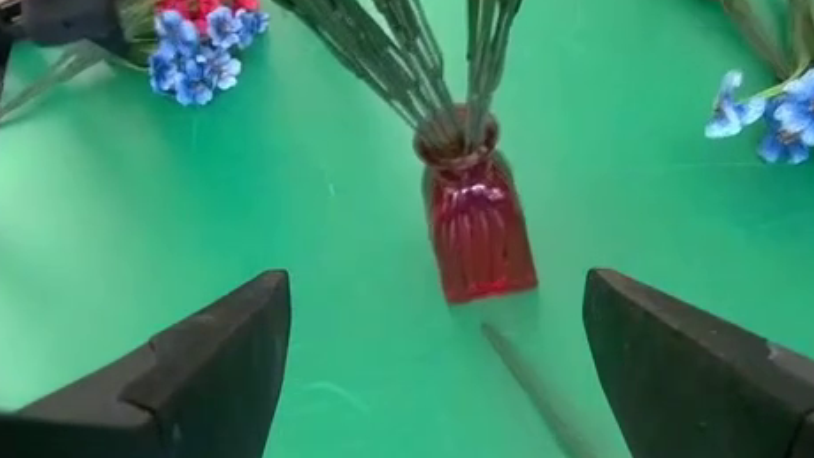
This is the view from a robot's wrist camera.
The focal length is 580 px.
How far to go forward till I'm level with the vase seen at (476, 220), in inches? about 6.1 inches
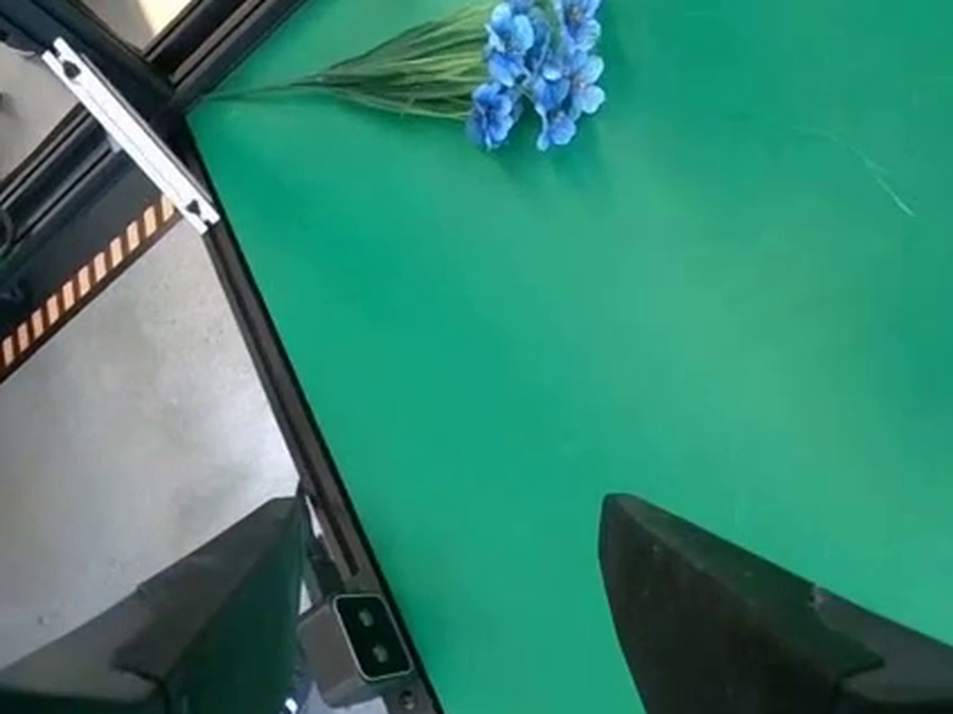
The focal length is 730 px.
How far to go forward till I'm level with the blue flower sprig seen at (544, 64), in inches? about 12.3 inches
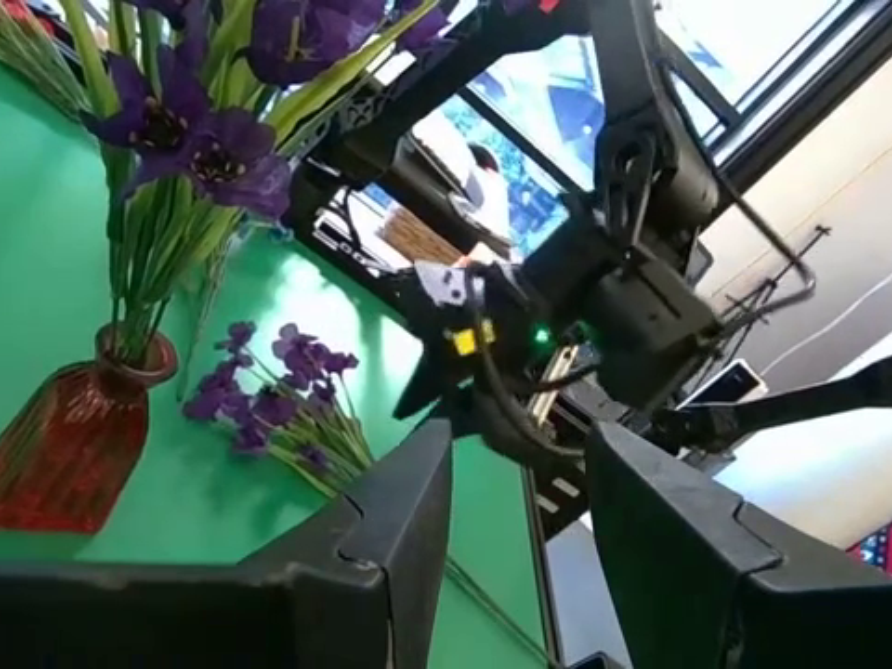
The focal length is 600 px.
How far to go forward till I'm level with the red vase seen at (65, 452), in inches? about 5.6 inches
